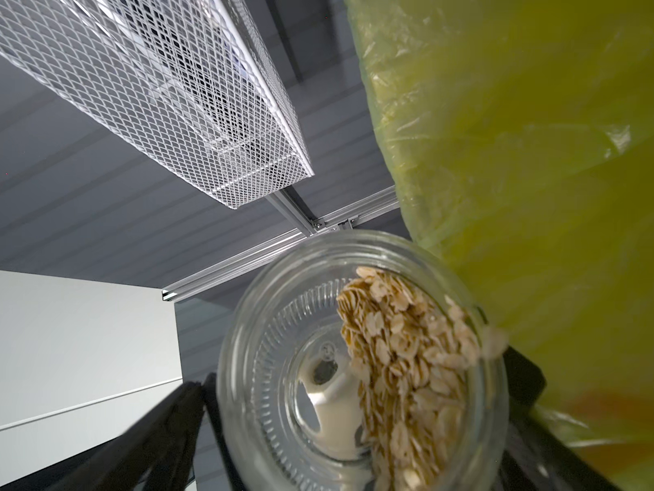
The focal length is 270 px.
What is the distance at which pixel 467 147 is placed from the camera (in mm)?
138

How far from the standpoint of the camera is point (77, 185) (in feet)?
1.301

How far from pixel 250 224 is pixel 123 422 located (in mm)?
1764

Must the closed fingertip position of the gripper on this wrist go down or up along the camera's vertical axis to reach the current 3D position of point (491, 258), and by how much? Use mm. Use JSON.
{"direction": "up", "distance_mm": 43}

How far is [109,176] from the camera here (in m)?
0.401

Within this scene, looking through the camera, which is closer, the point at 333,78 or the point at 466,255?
the point at 466,255

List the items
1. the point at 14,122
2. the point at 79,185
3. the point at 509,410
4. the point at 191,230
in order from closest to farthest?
the point at 509,410 < the point at 14,122 < the point at 79,185 < the point at 191,230

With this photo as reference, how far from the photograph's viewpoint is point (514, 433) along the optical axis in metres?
0.071

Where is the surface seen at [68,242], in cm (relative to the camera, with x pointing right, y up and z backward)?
(-44.5, 0.6, -49.7)

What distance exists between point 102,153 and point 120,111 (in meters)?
0.222

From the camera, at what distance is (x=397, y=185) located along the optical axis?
16.7cm

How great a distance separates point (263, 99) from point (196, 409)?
184mm

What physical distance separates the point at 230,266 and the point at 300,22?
2.014 ft

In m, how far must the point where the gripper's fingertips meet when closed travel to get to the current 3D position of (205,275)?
0.780

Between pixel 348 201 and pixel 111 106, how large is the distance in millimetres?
551

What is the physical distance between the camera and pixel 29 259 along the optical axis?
0.506 metres

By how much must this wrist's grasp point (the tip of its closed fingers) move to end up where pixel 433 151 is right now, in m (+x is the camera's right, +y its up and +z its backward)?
(0.052, 0.096, -0.049)

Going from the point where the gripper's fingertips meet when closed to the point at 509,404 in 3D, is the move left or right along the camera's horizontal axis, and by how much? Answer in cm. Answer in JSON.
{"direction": "right", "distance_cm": 4.7}

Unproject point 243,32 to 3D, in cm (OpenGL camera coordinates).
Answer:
(-5.2, 12.5, -17.4)

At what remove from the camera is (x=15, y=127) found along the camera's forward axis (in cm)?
30.4

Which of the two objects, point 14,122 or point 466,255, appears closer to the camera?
point 466,255

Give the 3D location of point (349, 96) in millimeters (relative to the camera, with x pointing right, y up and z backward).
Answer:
(35, 205, -404)

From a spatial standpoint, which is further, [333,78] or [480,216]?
[333,78]

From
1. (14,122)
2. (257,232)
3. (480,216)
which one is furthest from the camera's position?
(257,232)

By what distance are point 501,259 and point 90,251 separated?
67.4cm

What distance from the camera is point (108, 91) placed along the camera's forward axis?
0.198 meters

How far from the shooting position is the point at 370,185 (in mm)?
663
